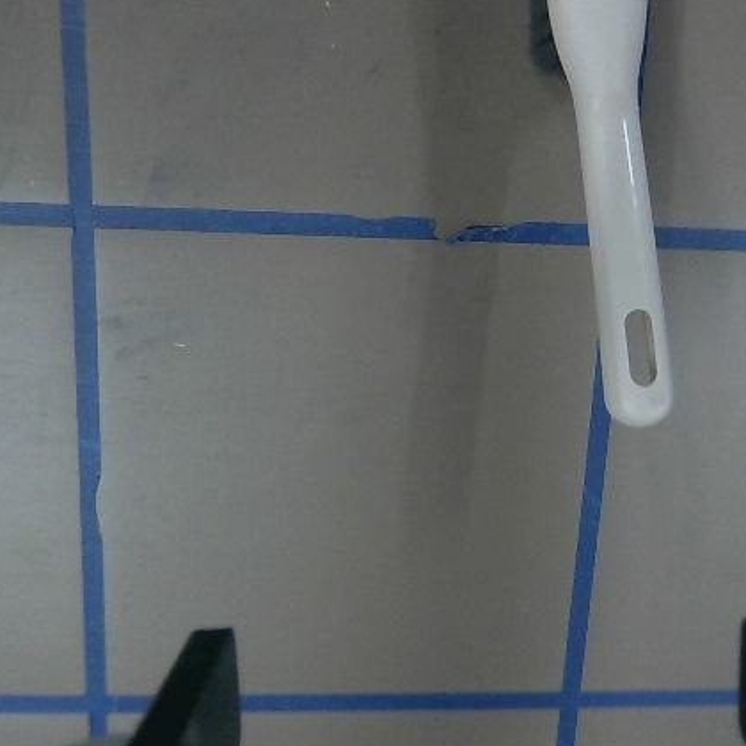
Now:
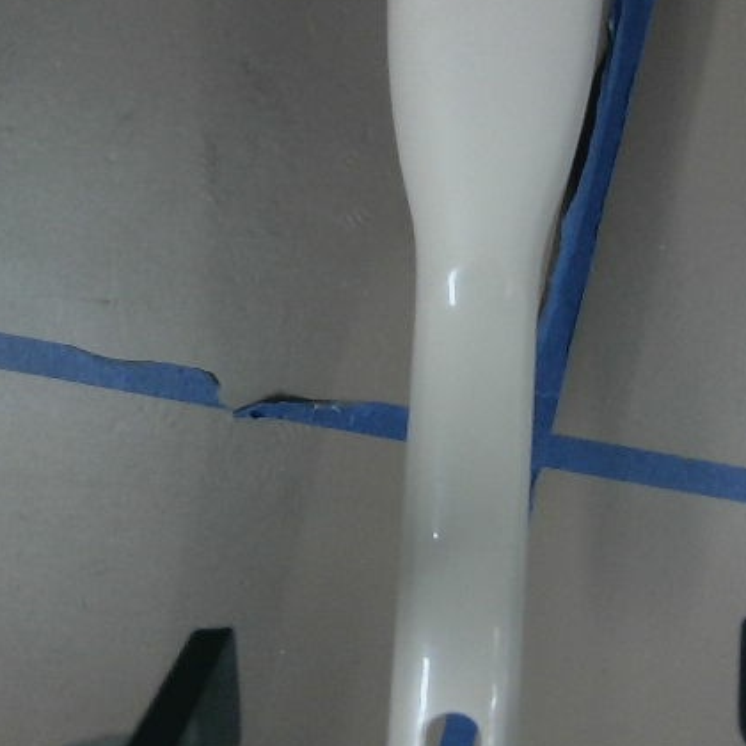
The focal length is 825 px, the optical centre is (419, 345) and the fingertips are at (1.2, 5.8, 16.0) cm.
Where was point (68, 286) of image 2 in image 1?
[343, 179]
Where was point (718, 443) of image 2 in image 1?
[726, 216]
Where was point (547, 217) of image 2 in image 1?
[636, 68]
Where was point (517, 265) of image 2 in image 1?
[627, 93]
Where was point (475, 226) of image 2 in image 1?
[604, 77]
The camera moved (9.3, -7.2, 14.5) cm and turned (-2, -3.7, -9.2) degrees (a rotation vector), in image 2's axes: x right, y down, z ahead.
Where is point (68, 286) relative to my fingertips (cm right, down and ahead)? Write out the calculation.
In image 1: (343, 179)
Lens distortion: small
Corrected for the turn = (343, 179) rotated by (2, 3.7, 9.2) degrees = (426, 144)
Shift in x = 426 − 68 = 358 px
Pixels from centre = 426 − 419 = 7 px
Depth = (focal length × move right − pixels from centre × move ahead) ÷ shift = (825 × 9.3 − 7 × 14.5) ÷ 358 = (7672.5 − 101.5) ÷ 358 = 7571 ÷ 358 = 21.1 cm
Right of the camera = (x − centre x) × depth ÷ focal length = (68 − 419) × 21.1 ÷ 825 = -9.0 cm
Down from the camera = (y − centre y) × depth ÷ focal length = (286 − 345) × 21.1 ÷ 825 = -1.5 cm
Offset = (right, down, depth) − fingertips = (-9.0, -1.5, 21.1) − (1.2, 5.8, 16.0) = (-10.2, -7.3, 5.1) cm
Between the fingers? no
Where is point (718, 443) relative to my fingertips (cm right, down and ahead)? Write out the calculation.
In image 1: (726, 216)
Lens distortion: small
Corrected for the turn = (726, 216) rotated by (2, 3.7, 9.2) degrees = (810, 239)
Shift in y = 239 − 443 = -204 px
Pixels from centre = 239 − 345 = -106 px
Depth = (focal length × move down − pixels from centre × move ahead) ÷ shift = (825 × (-7.2) − (-106) × 14.5) ÷ (-204) = (-5940 − (-1537)) ÷ (-204) = -4403 ÷ (-204) = 21.6 cm
Right of the camera = (x − centre x) × depth ÷ focal length = (718 − 419) × 21.6 ÷ 825 = 7.8 cm
Down from the camera = (y − centre y) × depth ÷ focal length = (443 − 345) × 21.6 ÷ 825 = 2.6 cm
Offset = (right, down, depth) − fingertips = (7.8, 2.6, 21.6) − (1.2, 5.8, 16.0) = (6.6, -3.2, 5.6) cm
Between the fingers? no
